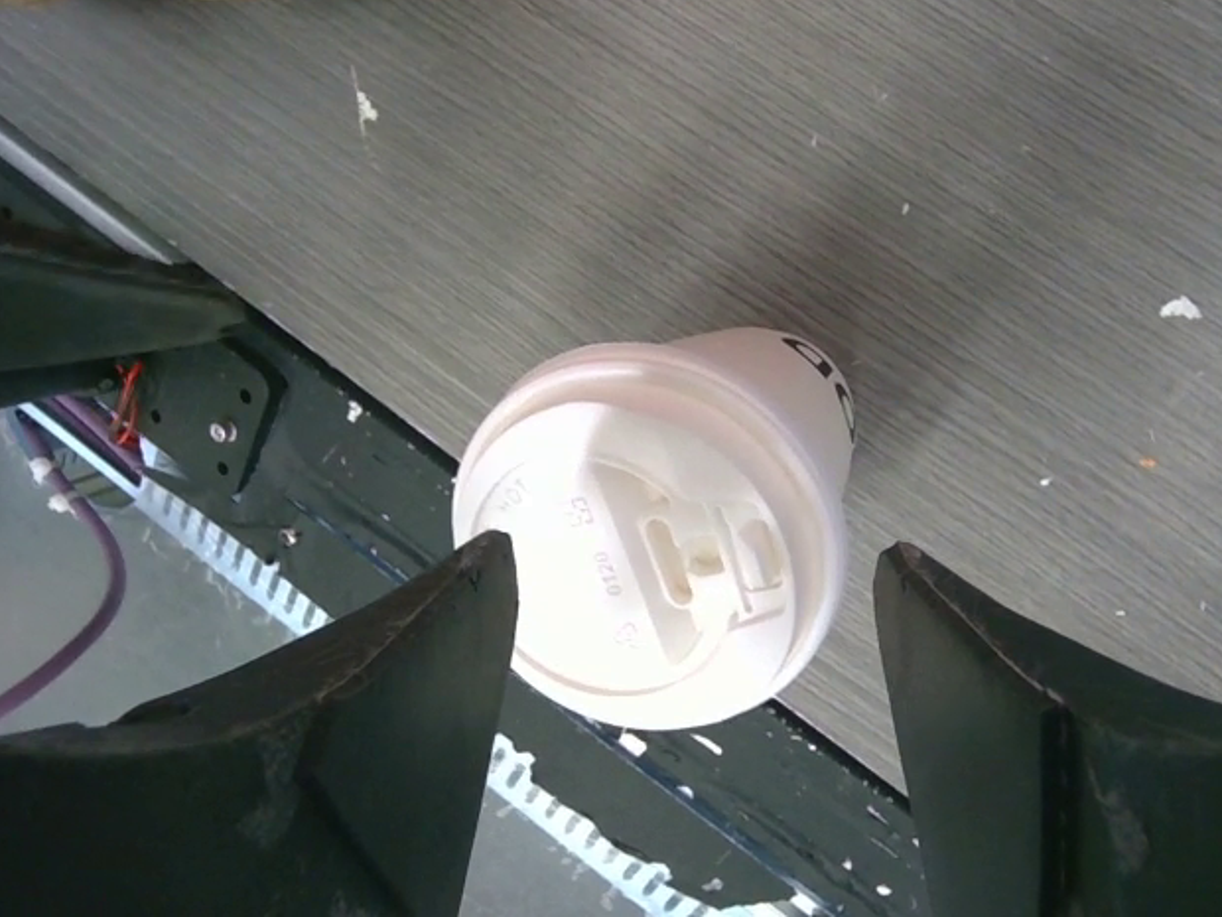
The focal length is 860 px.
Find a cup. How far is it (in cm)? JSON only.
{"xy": [655, 464], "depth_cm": 17.1}
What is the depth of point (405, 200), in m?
0.314
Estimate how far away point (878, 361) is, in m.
0.274
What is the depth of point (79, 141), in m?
0.359
